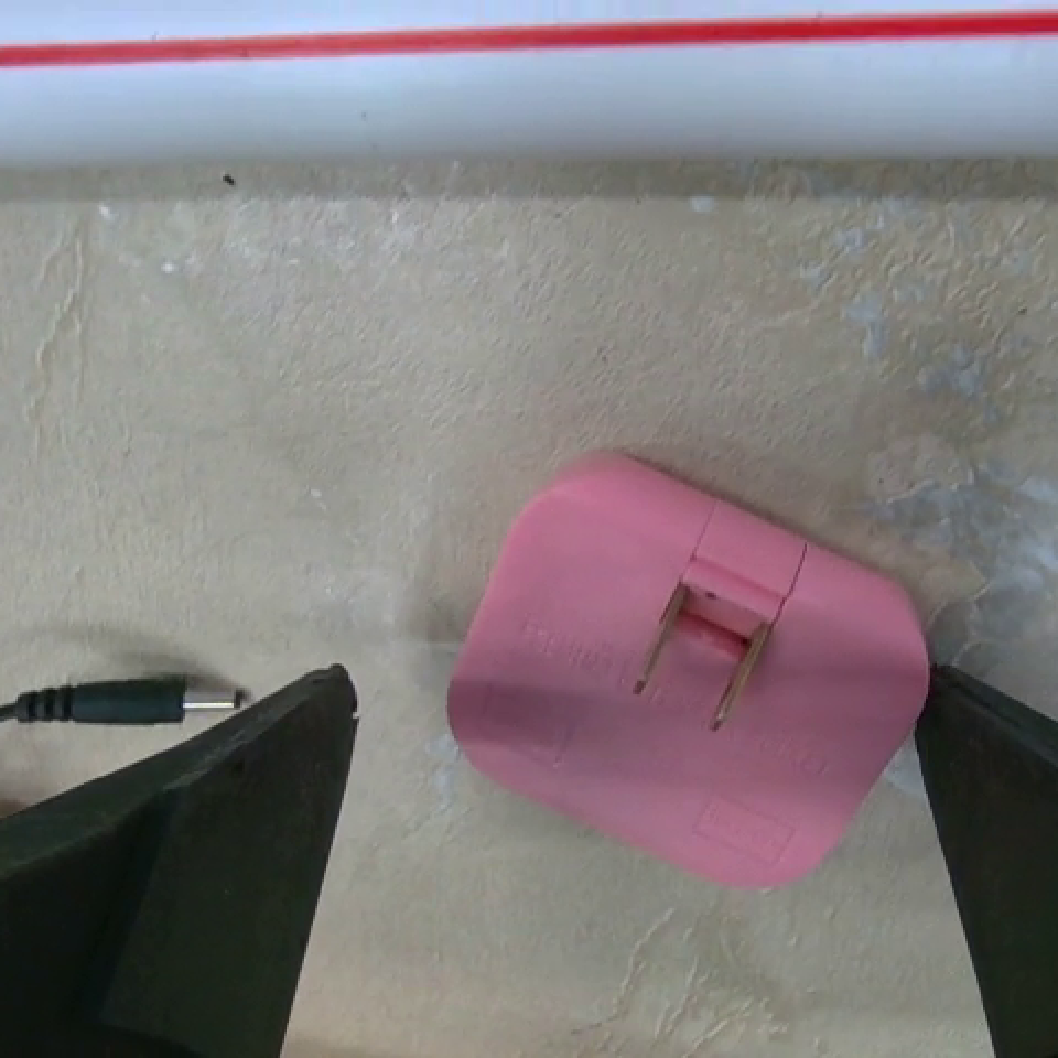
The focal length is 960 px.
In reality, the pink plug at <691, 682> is 6.3 cm wide.
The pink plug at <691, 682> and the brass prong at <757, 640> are 1.2 cm apart.
